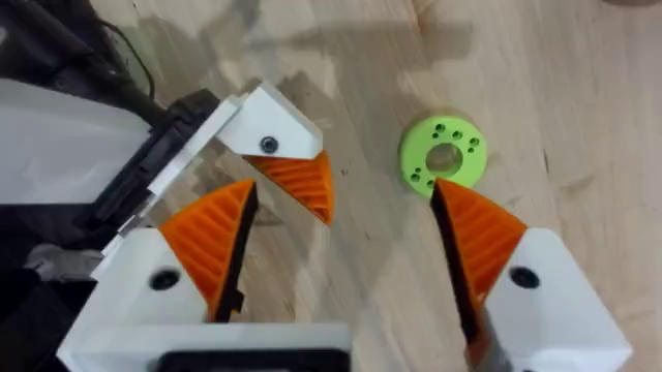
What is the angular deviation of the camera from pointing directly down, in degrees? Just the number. 21
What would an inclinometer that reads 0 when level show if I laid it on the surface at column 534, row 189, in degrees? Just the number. 0
